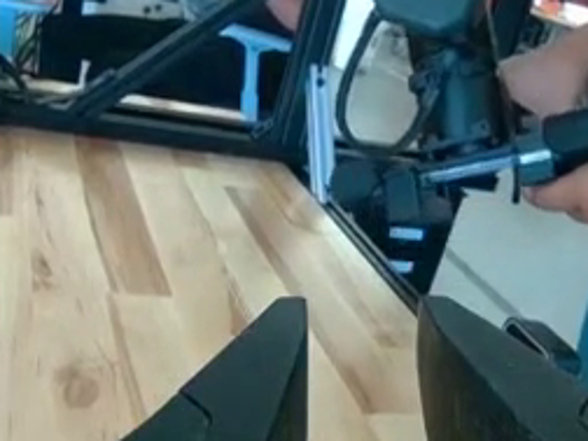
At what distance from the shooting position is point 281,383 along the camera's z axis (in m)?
0.077

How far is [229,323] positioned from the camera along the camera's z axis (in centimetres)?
48.9

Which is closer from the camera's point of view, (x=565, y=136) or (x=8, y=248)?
(x=565, y=136)

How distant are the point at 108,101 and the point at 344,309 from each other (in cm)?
35.2

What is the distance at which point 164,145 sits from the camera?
2.565 ft

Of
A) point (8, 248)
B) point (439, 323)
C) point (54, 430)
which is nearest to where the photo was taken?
point (439, 323)

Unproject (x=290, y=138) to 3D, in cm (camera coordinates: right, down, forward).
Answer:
(-0.4, -8.9, 82.1)

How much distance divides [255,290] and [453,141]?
0.203m

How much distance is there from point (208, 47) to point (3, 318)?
45.5 cm

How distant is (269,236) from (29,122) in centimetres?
27.4

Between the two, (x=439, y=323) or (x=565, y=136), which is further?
(x=565, y=136)

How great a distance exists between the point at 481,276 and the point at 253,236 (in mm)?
2451

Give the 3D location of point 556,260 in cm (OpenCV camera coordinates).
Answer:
(116.2, 17.4, 333.7)

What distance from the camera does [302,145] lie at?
820 mm

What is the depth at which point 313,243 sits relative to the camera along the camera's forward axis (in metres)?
0.644

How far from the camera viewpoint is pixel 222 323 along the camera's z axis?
0.488m

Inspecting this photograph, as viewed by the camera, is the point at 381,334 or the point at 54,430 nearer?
the point at 54,430

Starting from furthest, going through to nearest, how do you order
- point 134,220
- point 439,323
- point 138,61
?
point 138,61
point 134,220
point 439,323

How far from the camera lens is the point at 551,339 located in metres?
0.470

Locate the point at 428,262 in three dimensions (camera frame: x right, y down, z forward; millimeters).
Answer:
(166, 51, 934)

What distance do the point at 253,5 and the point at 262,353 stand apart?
0.714 meters

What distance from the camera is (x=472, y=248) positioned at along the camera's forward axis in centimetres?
319.7

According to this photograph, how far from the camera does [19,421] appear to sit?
35.7cm
